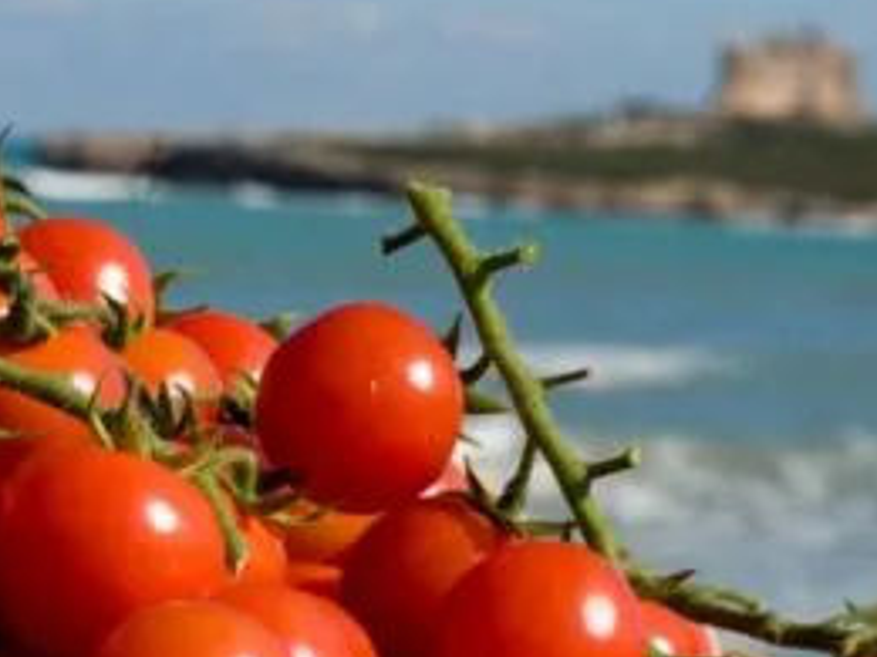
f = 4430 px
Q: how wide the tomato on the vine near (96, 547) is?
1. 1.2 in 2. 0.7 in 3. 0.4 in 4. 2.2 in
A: 1
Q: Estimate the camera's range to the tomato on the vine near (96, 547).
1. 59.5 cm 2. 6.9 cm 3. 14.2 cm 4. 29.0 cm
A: 1
